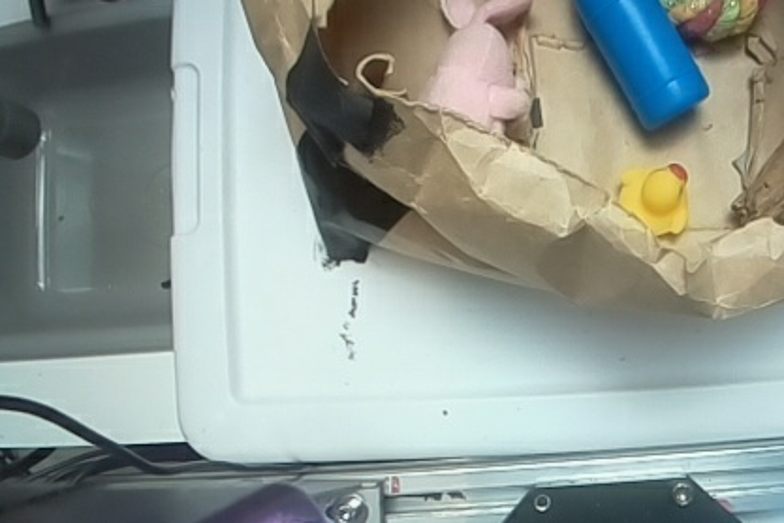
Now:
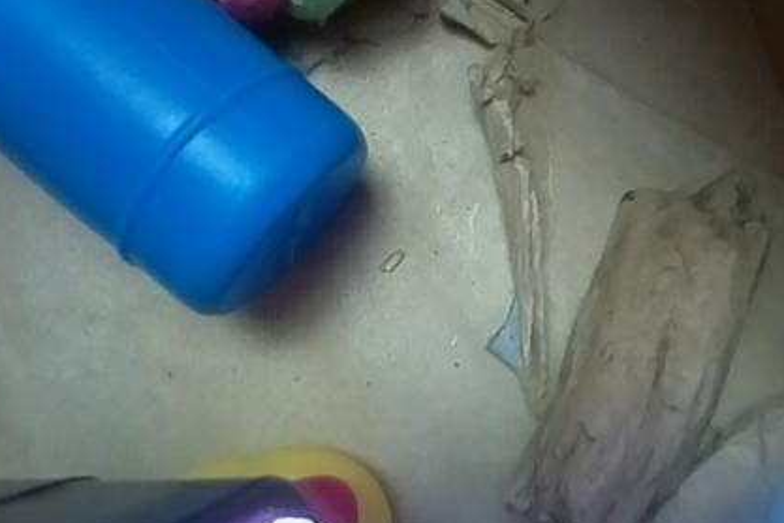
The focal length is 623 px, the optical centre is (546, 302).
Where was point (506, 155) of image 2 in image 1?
[758, 100]
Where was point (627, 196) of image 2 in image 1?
out of view
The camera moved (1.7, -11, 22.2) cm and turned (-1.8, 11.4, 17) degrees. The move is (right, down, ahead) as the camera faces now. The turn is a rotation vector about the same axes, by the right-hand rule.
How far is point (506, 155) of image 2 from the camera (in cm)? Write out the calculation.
Same point in image 1: (758, 100)
Lens distortion: small
With the camera's turn undone = (758, 100) rotated by (1.8, -11.4, -17) degrees = (562, 52)
Parallax in y = 52 − 155 = -103 px
Pixels from centre = 52 − 302 = -250 px
Depth = (focal length × move down − pixels from centre × move ahead) ÷ parallax = (623 × (-11) − (-250) × 22.2) ÷ (-103) = (-6853 − (-5550)) ÷ (-103) = -1303 ÷ (-103) = 12.7 cm
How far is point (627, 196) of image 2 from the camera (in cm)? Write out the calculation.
Same point in image 1: out of view, so can't triangulate
Estimated depth ≈ 12.0 cm
